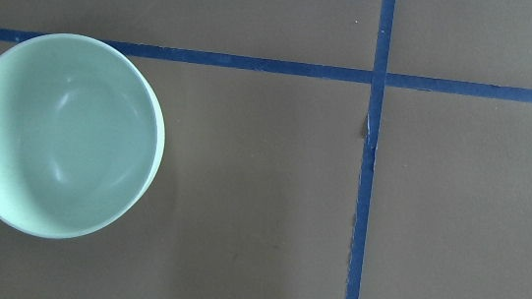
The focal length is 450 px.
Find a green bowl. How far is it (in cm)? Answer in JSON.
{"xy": [82, 121], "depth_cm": 35.2}
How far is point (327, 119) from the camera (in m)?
0.352
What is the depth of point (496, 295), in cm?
34.6
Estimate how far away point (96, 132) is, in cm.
35.2
